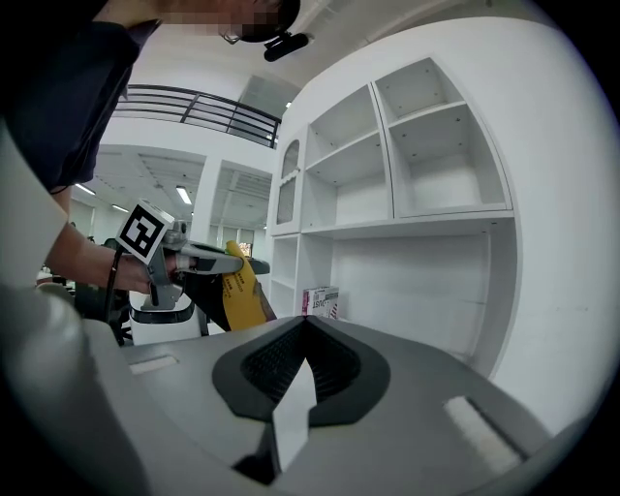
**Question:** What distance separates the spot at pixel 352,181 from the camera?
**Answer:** Approximately 73.7 centimetres.

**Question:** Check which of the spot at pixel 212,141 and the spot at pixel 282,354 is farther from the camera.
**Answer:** The spot at pixel 212,141.

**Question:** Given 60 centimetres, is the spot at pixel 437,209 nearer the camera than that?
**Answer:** Yes.

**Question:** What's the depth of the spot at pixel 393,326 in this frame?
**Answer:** Approximately 54.0 centimetres.

